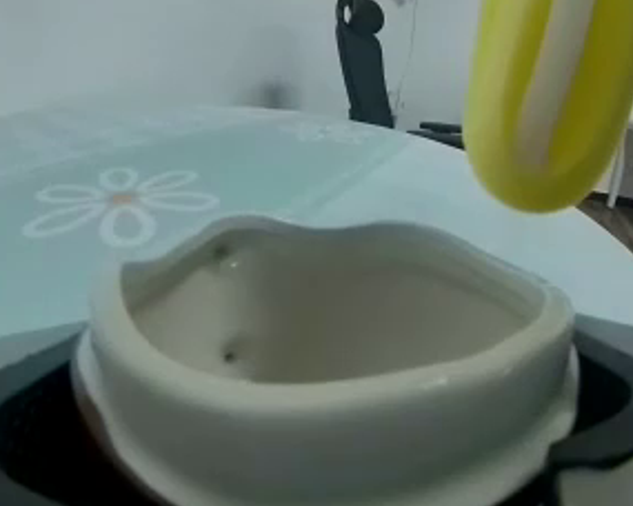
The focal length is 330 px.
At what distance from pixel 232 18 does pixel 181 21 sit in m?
0.254

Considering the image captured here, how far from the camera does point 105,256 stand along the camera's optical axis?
175mm

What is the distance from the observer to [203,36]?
90.8cm

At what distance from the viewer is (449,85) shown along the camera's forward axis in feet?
8.391

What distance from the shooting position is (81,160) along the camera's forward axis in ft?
1.015

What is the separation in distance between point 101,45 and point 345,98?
5.616 feet

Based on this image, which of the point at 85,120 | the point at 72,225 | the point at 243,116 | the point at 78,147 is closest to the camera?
the point at 72,225

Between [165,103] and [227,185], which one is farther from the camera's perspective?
[165,103]

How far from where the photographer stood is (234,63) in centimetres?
108.1

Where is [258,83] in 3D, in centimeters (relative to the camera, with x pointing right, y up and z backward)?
(-25.0, 69.6, -125.1)

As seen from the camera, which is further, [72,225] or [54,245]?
[72,225]

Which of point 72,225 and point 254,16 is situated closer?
point 72,225

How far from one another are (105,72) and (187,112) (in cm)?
31.0

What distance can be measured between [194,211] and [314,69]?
167.6 centimetres

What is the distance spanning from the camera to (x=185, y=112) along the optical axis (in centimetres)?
63.0

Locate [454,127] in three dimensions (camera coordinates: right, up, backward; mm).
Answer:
(627, 543, -1354)

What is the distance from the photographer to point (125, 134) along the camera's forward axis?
42.0 centimetres

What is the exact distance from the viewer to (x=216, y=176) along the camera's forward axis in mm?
305

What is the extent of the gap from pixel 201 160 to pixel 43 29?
61.9cm

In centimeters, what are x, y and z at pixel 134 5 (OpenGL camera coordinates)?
(-50.3, 62.4, -65.9)

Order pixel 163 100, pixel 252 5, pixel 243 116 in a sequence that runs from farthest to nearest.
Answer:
pixel 252 5 > pixel 163 100 > pixel 243 116

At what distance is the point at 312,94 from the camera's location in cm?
166.0

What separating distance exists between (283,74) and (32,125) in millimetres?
1178
